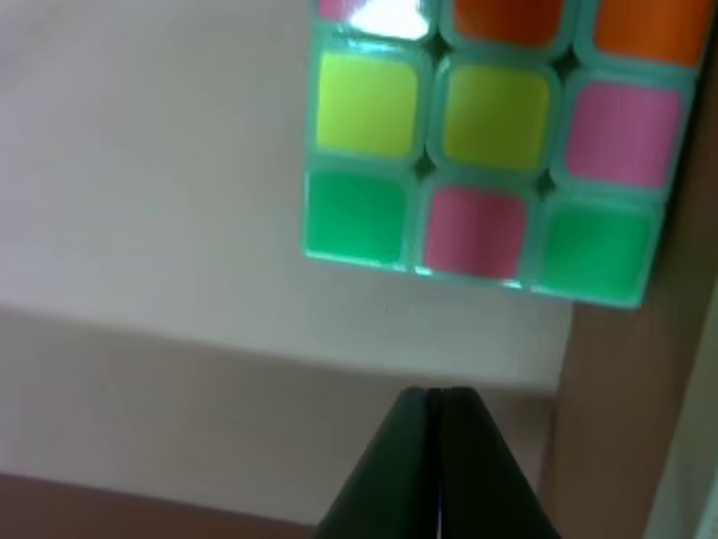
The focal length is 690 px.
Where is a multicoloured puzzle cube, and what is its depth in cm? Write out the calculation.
Pixel: (512, 28)
Edge pixels: (312, 83), (685, 125)
Apparent size = √((685 - 312)² + (125 - 83)²) = 375 px
Actual size ≈ 5.5 cm
Distance = focal length · actual size / apparent size = 690 · 5.5 / 375 = 10.1 cm
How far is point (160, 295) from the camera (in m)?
0.186
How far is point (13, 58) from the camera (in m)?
0.167
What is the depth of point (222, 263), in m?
0.181
